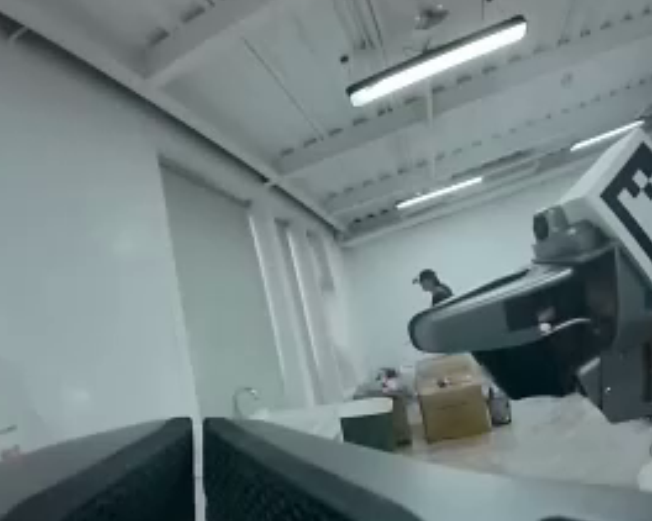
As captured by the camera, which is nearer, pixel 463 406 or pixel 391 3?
pixel 391 3

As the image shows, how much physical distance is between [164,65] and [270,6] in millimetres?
575

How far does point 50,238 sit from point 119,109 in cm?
87.3

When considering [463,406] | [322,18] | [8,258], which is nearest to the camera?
[8,258]

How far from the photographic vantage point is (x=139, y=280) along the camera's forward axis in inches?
54.54

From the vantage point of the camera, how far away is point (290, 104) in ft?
7.786

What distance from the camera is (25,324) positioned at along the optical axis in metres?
0.856

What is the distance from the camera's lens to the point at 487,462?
223.3 cm

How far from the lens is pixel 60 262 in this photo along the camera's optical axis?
1033 mm

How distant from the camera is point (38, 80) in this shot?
1.091m

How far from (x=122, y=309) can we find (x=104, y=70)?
112.7 cm

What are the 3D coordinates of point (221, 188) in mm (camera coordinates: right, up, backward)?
(-730, 515, -2558)

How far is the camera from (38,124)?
3.465 ft

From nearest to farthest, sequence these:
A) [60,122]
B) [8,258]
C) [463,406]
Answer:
[8,258], [60,122], [463,406]

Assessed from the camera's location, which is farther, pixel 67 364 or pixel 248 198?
pixel 248 198

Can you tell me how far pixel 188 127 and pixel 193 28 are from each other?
0.744 metres

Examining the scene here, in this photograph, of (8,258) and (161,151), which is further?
(161,151)

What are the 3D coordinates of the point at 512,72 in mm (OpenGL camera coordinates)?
(1388, 1275, -2526)

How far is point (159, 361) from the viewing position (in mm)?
1362

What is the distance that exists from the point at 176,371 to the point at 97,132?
1.118 m

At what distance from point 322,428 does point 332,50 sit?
80.35 inches

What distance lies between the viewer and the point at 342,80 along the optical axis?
7.527ft

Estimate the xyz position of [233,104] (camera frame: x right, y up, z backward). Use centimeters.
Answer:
(-54.0, 98.3, -217.8)
